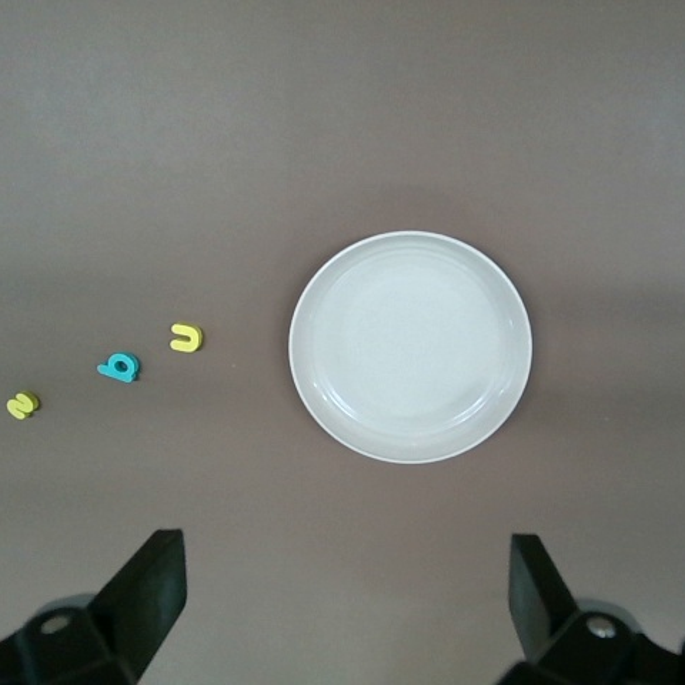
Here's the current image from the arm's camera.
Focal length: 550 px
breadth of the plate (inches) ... 7.8
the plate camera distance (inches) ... 18.4
